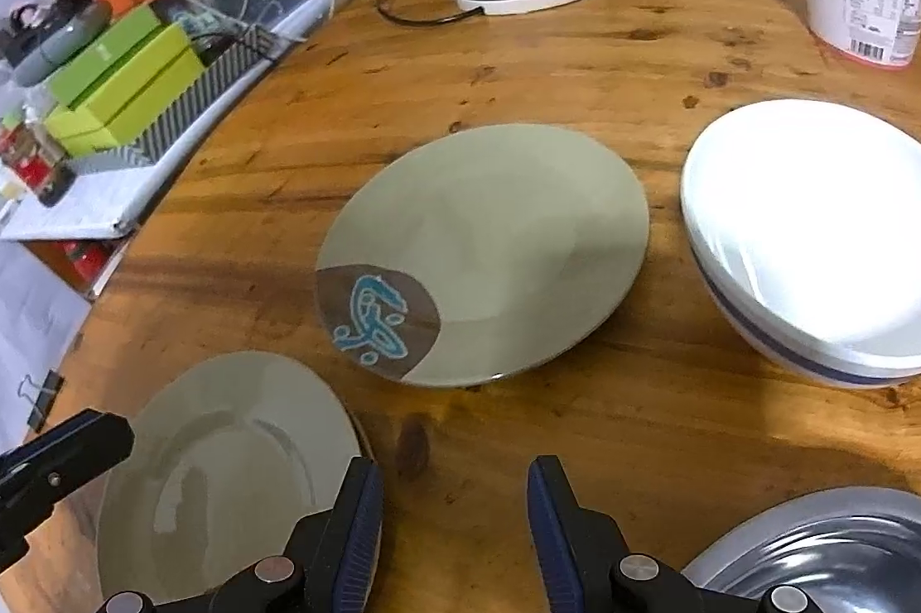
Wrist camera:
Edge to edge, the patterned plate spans 0.148 m.
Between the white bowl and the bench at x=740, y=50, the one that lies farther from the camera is the bench.
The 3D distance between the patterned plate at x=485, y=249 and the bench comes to 0.238 m.
